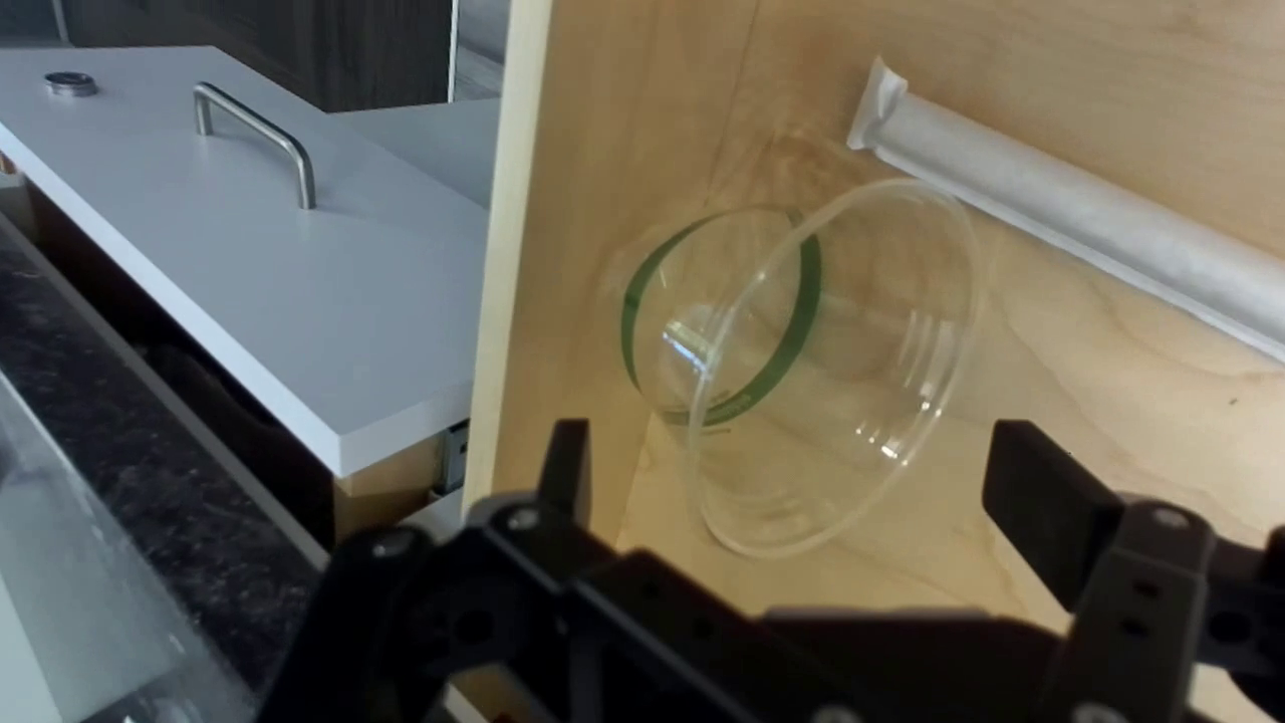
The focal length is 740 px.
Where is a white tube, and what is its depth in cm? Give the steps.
Pixel: (1064, 206)
Edges: (1061, 248), (1096, 178)
Span in the image = sqrt((1096 - 1061)^2 + (248 - 178)^2) = 78 px
True span ≈ 1.8 cm
Distance = focal length * true span / span in the image = 740 * 1.8 / 78 = 17.1 cm
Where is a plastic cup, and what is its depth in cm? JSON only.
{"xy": [819, 373], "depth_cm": 24.0}
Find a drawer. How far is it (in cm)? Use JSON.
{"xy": [583, 122], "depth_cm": 17.2}
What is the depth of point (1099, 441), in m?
0.196
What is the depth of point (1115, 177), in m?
0.173
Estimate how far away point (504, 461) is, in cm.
21.9
